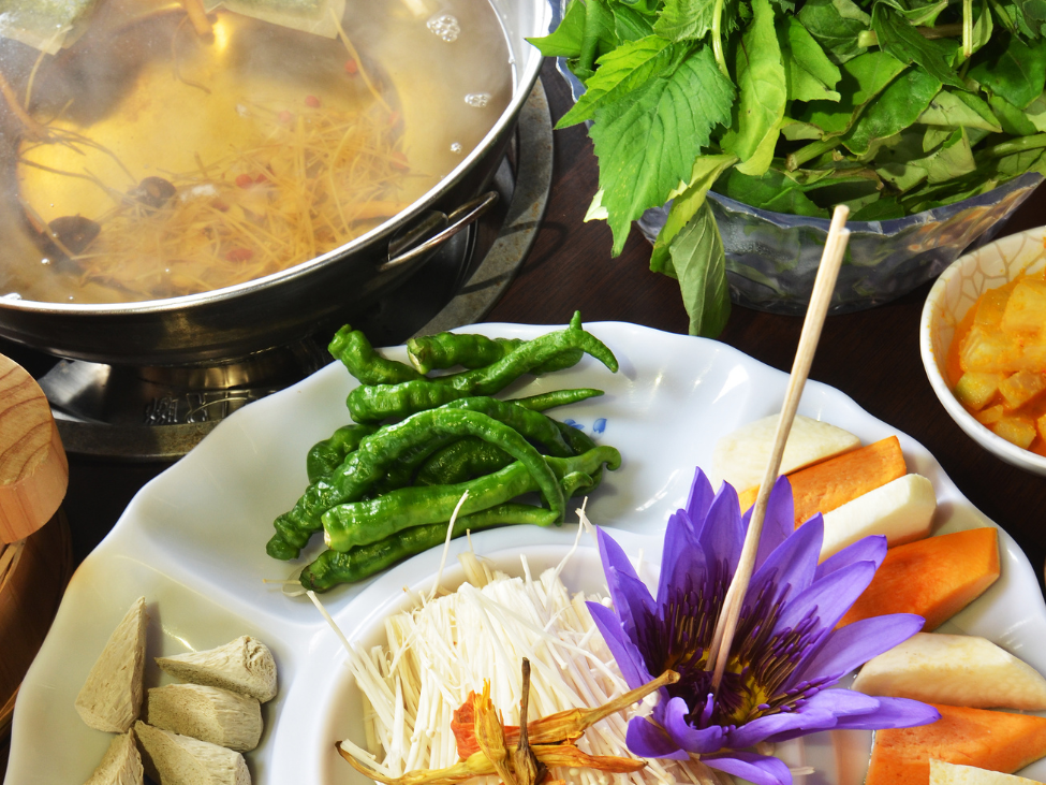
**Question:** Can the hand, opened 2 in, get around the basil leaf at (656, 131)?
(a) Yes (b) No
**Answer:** (a) Yes

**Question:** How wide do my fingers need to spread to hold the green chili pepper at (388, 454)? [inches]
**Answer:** 0.5 in

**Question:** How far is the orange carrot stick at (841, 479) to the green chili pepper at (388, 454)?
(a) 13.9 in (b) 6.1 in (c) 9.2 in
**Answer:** (b) 6.1 in

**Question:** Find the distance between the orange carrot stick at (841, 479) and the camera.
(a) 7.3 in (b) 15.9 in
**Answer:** (b) 15.9 in

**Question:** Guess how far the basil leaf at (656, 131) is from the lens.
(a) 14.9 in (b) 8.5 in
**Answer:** (a) 14.9 in

